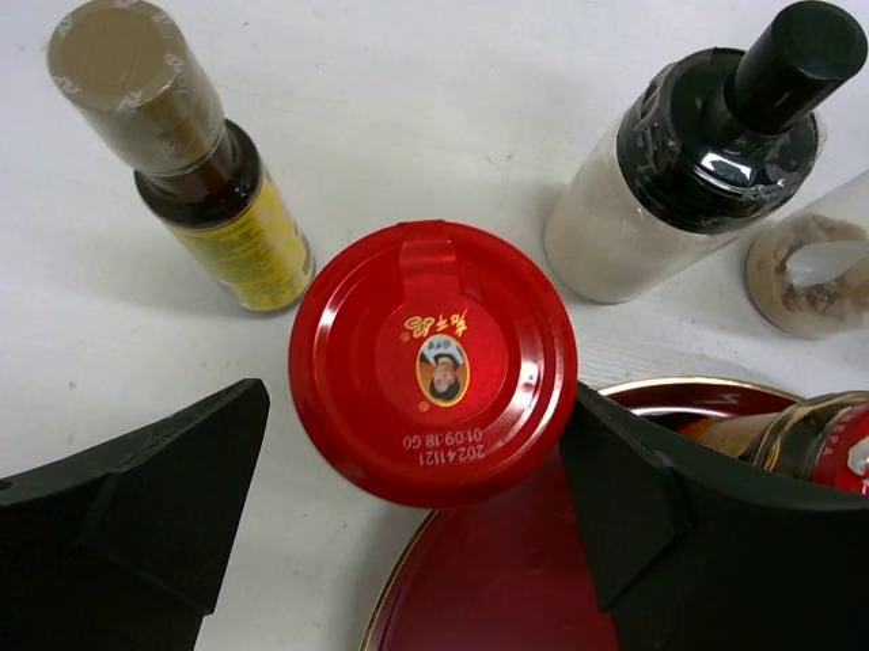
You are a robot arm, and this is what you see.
left or right of the jaws: the round dark red plate located at [475, 583]
Use a full sentence.
To bring the tool in line with the round dark red plate located at [475, 583], nudge it right.
If the gripper were to line up with the black-capped bottle located at [693, 163], would it shift left or right? Use a full sentence.
Horizontally, the black-capped bottle located at [693, 163] is offset from the gripper to the right.
Tell me the along-axis distance from the gripper's tips to the yellow-labelled bottle located at [217, 204]. I need it in inches. Use a full sentence.
The along-axis distance from the fingertips to the yellow-labelled bottle located at [217, 204] works out to 1.6 inches.
Compute the distance from the fingertips to the red-capped jar located at [432, 360]. I need it in inches. Use a full sentence.
The gap from the gripper tips to the red-capped jar located at [432, 360] is around 1.3 inches.
Looking at the image, does the yellow-labelled bottle located at [217, 204] sit to the right of the end effector? Yes or no?
no
